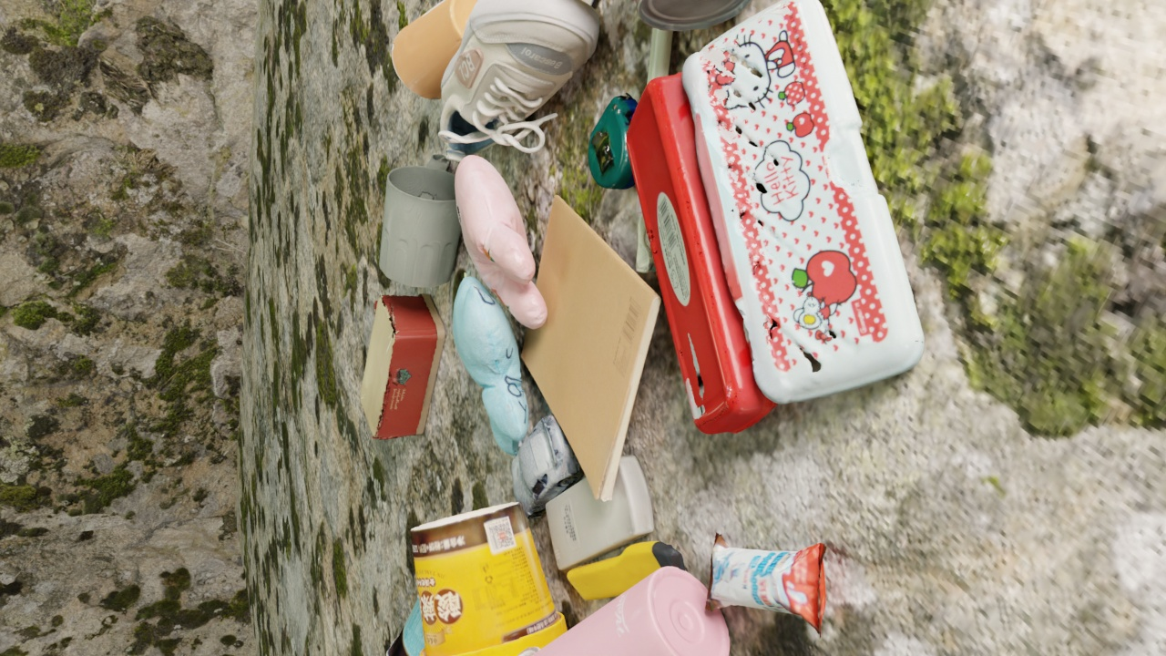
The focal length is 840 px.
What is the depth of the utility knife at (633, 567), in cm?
58.7
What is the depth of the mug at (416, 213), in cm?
88.8
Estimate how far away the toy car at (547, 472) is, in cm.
68.8
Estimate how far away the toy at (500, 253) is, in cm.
68.9
